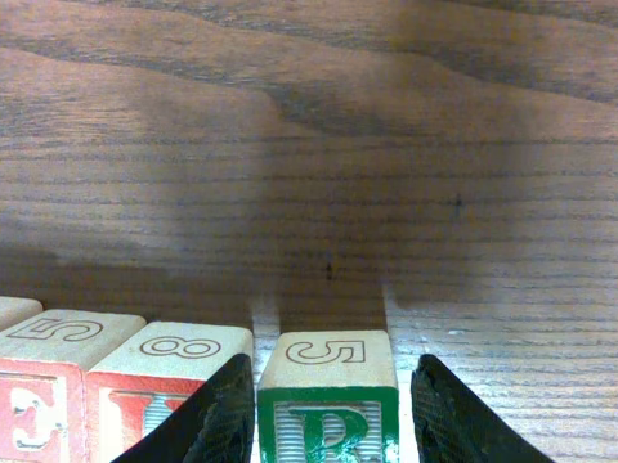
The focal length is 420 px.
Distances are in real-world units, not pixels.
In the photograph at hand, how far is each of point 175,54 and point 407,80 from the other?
60mm

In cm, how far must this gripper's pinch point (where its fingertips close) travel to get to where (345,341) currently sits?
1.6

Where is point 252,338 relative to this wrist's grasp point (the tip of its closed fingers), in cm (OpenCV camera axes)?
(-1.9, -0.4, 2.3)

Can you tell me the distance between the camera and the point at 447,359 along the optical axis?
0.374ft

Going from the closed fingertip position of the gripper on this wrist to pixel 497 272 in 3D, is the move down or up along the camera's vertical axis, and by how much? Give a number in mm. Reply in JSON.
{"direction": "up", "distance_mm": 23}

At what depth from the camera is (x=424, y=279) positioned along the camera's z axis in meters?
0.111

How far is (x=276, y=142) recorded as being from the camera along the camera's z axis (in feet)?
0.360

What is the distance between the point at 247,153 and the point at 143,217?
0.034 meters

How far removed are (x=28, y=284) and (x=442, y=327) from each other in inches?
4.62

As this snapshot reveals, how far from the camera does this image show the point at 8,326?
11.0 cm

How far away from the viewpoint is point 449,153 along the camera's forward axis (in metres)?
0.106

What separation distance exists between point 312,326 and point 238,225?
0.112 ft

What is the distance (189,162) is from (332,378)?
6.6 centimetres

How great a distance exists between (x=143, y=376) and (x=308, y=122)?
71 millimetres

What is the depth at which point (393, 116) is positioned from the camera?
10.6 cm

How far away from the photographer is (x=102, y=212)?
11.7 centimetres

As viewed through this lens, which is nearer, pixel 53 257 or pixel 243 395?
pixel 243 395

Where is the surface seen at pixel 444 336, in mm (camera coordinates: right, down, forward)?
(37, 29, 113)

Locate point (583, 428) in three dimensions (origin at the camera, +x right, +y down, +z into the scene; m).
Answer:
(0.078, 0.056, 0.113)

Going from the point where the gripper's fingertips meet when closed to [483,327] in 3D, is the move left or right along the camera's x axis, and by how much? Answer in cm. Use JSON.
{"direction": "right", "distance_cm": 4.4}

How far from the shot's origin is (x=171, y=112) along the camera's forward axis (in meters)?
0.111

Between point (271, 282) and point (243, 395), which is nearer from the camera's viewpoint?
point (243, 395)

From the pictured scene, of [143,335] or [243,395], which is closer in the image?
[243,395]

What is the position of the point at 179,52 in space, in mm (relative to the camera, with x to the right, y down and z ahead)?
(-33, -46, 109)

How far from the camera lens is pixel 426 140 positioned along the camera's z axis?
0.106 metres
